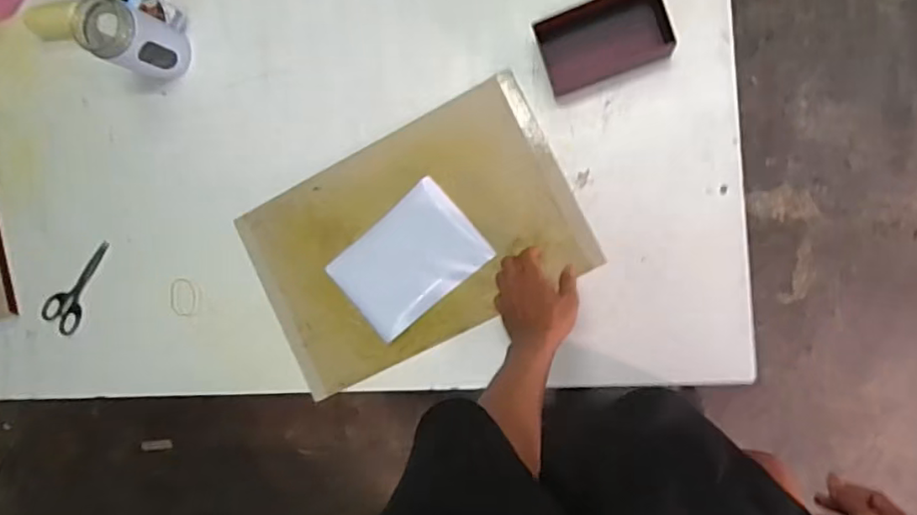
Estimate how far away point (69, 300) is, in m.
0.909
